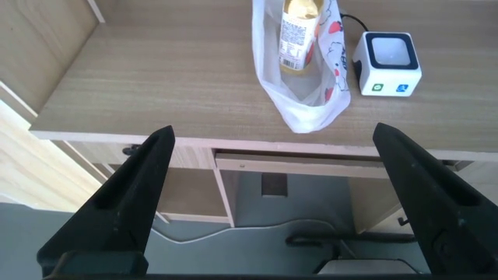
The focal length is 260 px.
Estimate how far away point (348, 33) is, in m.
0.623
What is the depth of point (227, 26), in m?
0.637
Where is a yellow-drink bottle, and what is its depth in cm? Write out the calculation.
Pixel: (296, 35)
Endpoints: (280, 30), (316, 36)
Apparent size = √((316 − 280)² + (36 − 30)²) = 36 px
True size ≈ 6.7 cm
Distance = focal length × true size / apparent size = 260 × 6.7 / 36 = 48.4 cm
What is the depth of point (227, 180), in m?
0.785
